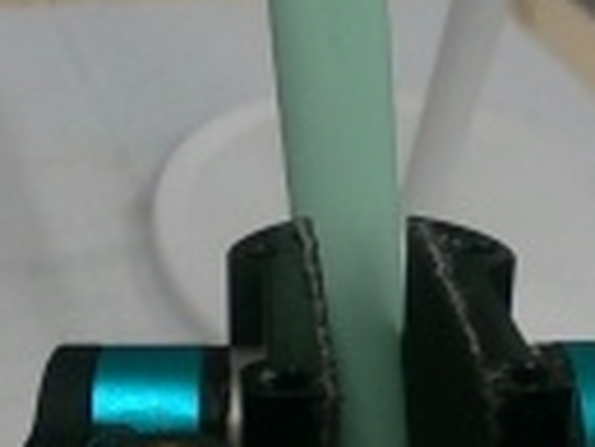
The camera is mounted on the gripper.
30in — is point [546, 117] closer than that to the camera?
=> Yes.
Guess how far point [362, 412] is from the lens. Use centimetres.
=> Roughly 9.6cm.
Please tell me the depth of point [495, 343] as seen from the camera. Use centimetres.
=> Roughly 7.7cm.
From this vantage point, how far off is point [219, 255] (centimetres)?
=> Roughly 36.8cm.
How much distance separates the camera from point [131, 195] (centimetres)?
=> Roughly 40.4cm.
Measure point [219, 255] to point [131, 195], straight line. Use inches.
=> Roughly 2.2in.
